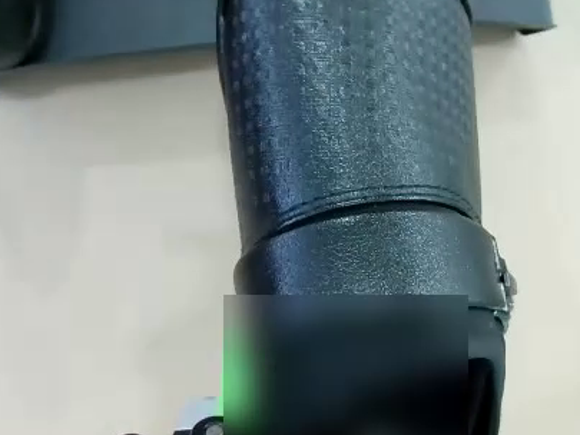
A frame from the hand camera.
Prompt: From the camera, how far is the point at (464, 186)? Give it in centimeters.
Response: 11.9 cm

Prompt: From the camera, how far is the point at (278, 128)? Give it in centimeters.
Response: 11.7 cm

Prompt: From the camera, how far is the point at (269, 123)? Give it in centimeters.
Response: 11.9 cm

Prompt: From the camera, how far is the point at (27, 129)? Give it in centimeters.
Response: 37.5 cm

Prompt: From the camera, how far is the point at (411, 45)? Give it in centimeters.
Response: 11.9 cm

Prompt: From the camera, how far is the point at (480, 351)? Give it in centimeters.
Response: 10.4 cm

